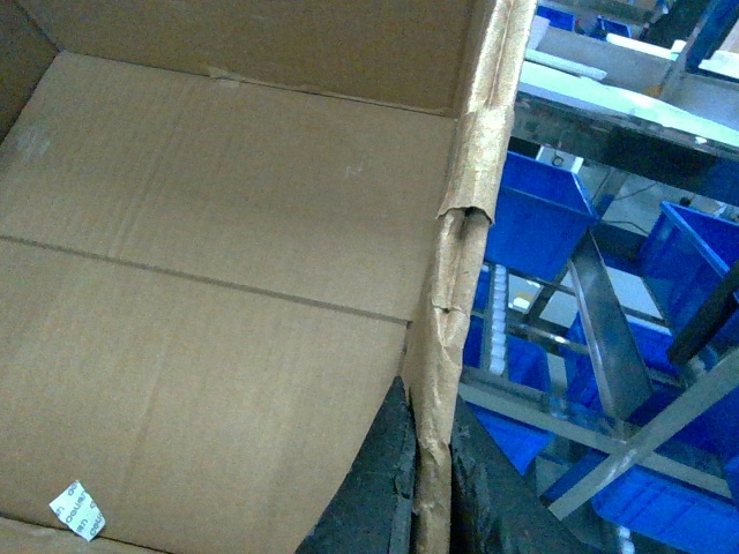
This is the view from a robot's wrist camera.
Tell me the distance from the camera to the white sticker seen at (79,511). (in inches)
9.6 inches
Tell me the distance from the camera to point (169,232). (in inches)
11.5 inches
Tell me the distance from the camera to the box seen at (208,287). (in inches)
10.9 inches
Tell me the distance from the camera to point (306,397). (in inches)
10.2 inches
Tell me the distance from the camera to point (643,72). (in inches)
39.7 inches
